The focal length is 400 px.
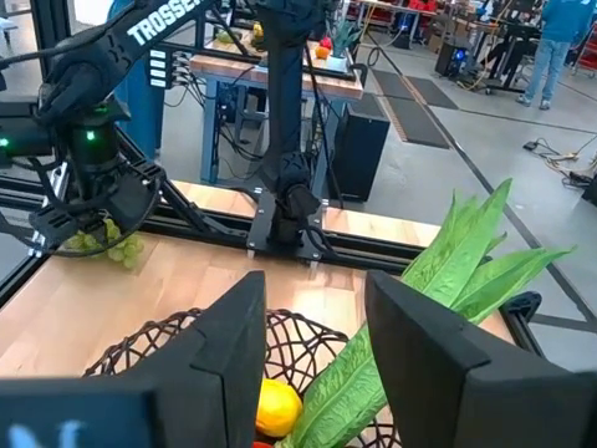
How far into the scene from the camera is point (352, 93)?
5.823 ft

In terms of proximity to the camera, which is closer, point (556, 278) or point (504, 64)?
point (556, 278)

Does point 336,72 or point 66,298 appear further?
point 336,72

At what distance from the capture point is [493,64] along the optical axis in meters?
5.21

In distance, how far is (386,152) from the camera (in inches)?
132.66

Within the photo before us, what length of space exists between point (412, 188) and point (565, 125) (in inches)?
117.46

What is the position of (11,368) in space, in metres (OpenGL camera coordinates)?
(-0.326, -0.165, -0.441)

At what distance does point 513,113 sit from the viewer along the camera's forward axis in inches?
188.87

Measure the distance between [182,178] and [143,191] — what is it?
192.0 centimetres

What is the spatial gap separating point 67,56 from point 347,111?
2098mm

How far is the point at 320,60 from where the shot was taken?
1.94 meters

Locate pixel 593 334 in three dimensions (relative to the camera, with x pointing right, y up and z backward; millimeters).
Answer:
(1402, -523, -1965)

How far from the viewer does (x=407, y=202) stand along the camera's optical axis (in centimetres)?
270.7

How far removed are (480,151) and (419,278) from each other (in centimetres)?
382.0

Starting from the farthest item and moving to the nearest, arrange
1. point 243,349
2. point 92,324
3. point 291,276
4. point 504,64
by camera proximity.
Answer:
point 504,64, point 291,276, point 92,324, point 243,349

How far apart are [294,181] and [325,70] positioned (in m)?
1.39

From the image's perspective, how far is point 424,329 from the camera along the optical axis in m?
0.07

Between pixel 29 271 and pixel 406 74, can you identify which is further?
pixel 406 74

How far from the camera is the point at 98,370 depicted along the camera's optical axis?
18.07 inches

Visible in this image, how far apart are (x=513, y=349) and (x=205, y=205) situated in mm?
758

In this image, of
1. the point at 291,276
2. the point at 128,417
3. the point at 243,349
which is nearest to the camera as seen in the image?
the point at 128,417

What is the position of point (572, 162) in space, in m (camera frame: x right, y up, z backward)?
(2.554, 0.575, -3.845)

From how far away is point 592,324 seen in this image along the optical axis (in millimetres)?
2027
